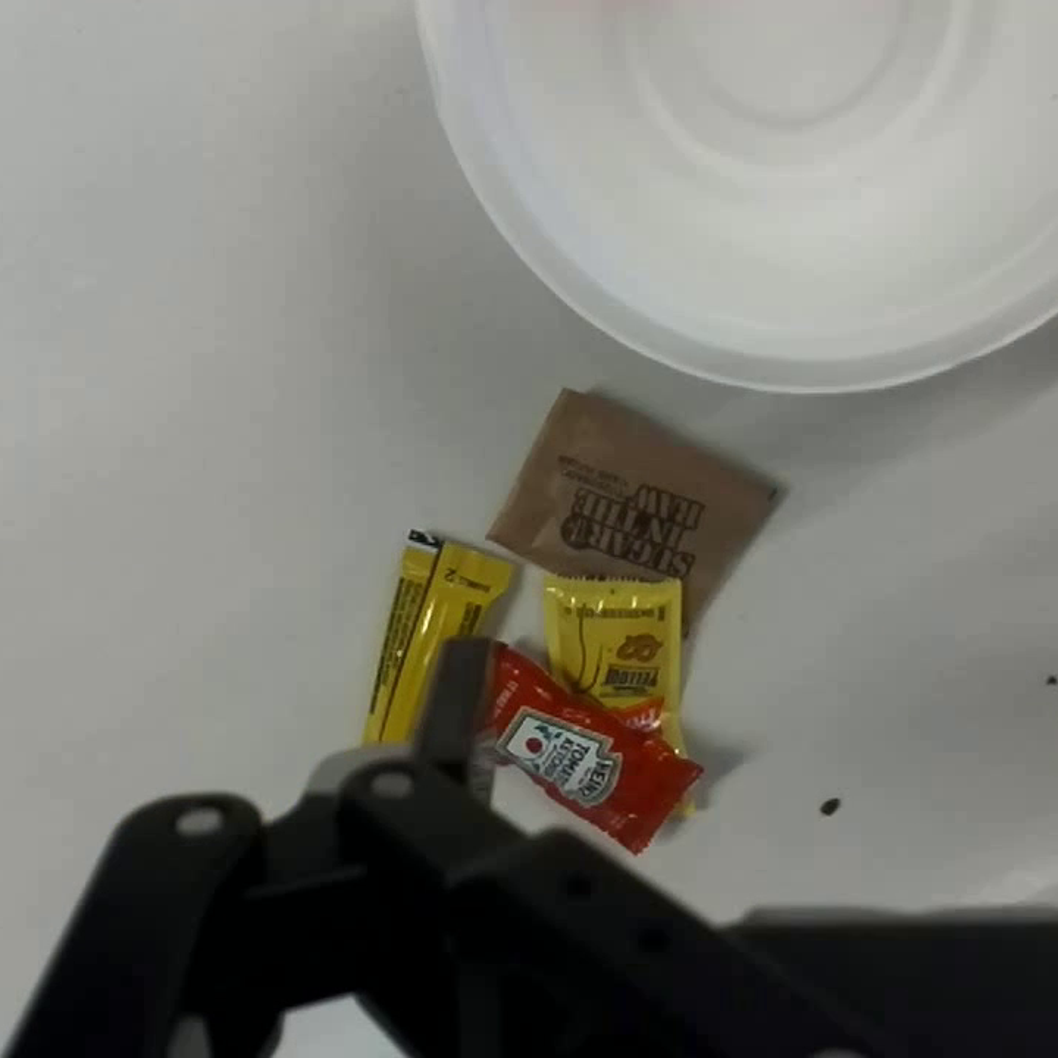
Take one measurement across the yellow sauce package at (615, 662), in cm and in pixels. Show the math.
Real span ≈ 3.7 cm
Endpoints: (548, 664), (680, 662)
Apparent span = √((680 - 548)² + (664 - 662)²) = 132 px
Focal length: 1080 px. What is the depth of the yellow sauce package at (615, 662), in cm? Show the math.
Depth = focal length · real span / apparent span = 1080 · 3.7 / 132 = 30.3 cm
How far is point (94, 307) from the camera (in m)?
0.28
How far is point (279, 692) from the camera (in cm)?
31.5
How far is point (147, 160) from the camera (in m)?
0.26
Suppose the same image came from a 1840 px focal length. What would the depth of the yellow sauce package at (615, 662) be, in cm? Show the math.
Depth = focal length · real span / apparent span = 1840 · 3.7 / 132 = 51.6 cm
